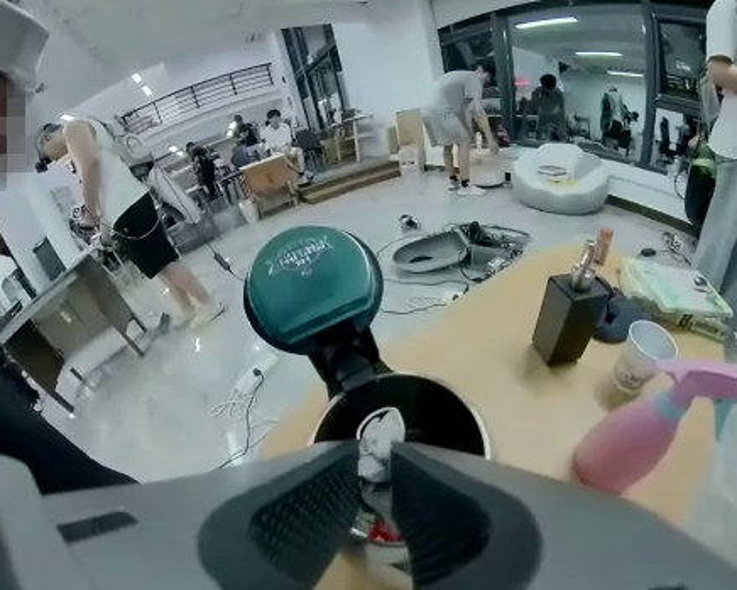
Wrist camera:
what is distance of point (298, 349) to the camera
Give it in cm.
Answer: 15 cm.
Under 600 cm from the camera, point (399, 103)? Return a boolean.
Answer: True
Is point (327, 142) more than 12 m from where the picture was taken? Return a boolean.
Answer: False
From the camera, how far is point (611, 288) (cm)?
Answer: 37 cm.
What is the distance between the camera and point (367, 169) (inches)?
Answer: 150 in.
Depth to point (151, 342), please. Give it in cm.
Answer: 155 cm.
